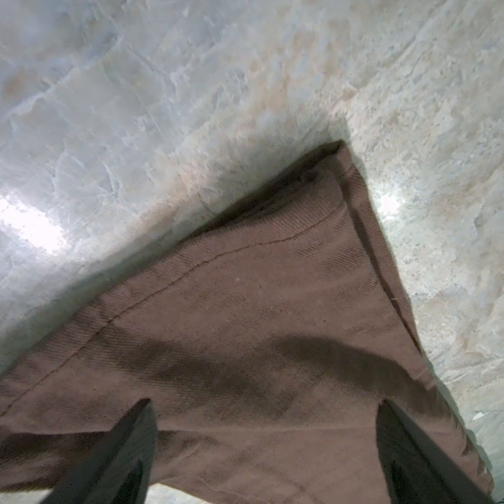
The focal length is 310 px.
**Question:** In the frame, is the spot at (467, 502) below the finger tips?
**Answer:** Yes.

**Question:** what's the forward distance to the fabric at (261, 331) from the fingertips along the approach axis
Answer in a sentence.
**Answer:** In the pointing direction, the distance still to close between the jaws and the fabric at (261, 331) is 74 mm.

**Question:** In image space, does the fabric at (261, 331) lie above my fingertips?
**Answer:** Yes.

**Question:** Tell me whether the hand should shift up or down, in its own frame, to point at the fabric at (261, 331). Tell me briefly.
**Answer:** Shift down.

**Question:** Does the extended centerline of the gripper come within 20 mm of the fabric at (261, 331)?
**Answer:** no

